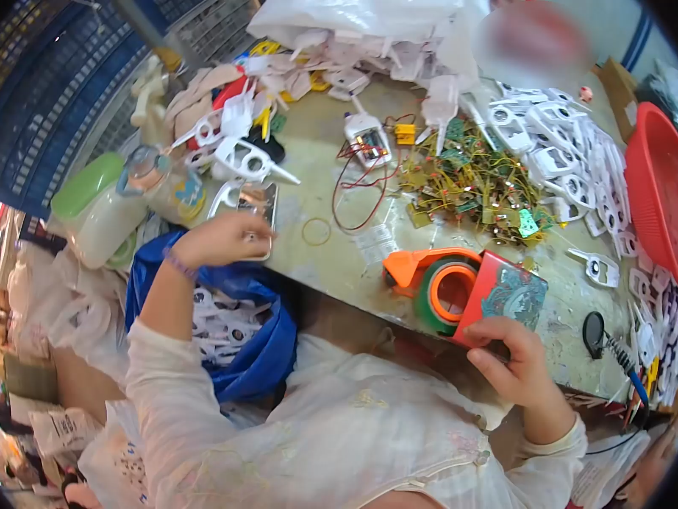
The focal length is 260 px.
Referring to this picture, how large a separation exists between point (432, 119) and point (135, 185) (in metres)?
0.52

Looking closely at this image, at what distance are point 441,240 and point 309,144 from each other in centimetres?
30.2

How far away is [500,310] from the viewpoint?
0.872ft

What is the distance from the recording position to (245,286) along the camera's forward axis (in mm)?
439

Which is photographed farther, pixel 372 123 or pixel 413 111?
pixel 413 111

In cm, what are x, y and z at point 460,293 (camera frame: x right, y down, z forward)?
(18.6, 5.8, 36.6)

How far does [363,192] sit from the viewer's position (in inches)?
16.88

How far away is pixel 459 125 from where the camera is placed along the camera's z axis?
41.0 centimetres

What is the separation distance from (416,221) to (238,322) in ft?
1.29

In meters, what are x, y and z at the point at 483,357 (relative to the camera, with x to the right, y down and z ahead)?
(0.139, 0.097, 0.207)

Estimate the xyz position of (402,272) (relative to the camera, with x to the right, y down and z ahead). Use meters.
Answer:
(0.078, 0.021, 0.315)

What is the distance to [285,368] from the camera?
1.604 feet

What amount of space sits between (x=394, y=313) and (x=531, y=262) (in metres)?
0.26

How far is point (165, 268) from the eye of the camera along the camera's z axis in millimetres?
253

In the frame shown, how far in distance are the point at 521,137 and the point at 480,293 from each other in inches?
12.06

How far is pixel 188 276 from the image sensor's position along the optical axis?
0.27 metres

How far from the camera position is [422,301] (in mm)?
319

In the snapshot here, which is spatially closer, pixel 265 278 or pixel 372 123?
pixel 372 123

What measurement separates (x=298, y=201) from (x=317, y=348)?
28.1 centimetres

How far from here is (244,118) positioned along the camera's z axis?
427 mm
